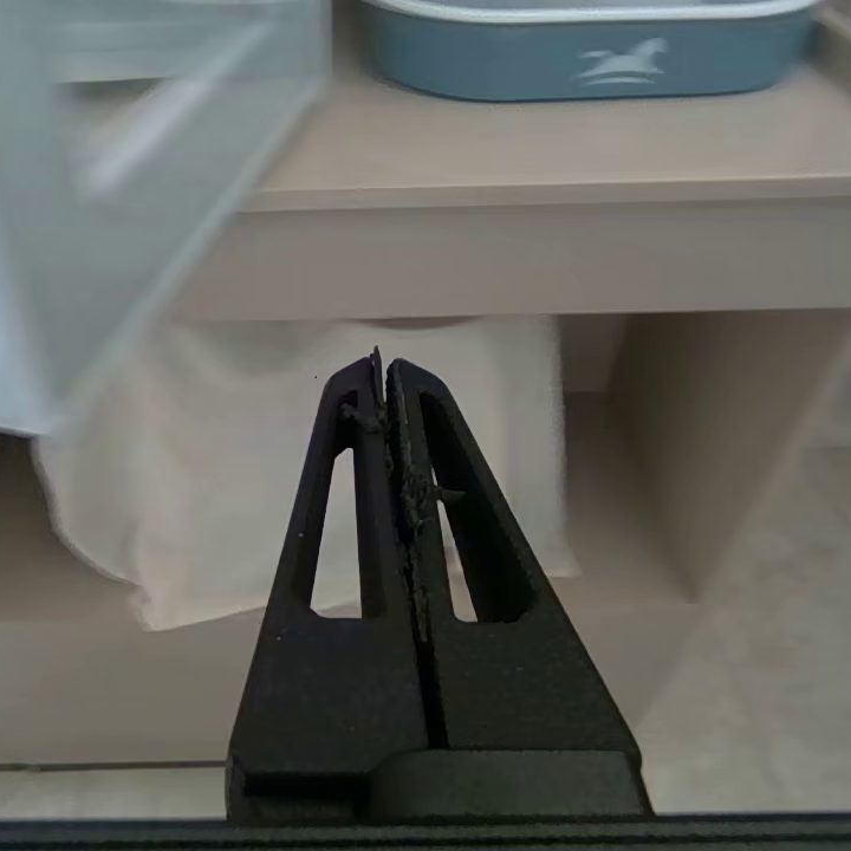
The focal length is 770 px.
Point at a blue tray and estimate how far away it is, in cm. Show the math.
Pixel: (588, 52)
Edge pixels: (369, 50), (804, 50)
Size in pixels = 804 - 369 = 435 px
Actual size ≈ 31.0 cm
Depth = focal length · actual size / size in pixels = 770 · 31.0 / 435 = 54.9 cm
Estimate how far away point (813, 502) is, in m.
1.39
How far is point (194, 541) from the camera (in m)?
0.79
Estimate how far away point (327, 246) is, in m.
0.49
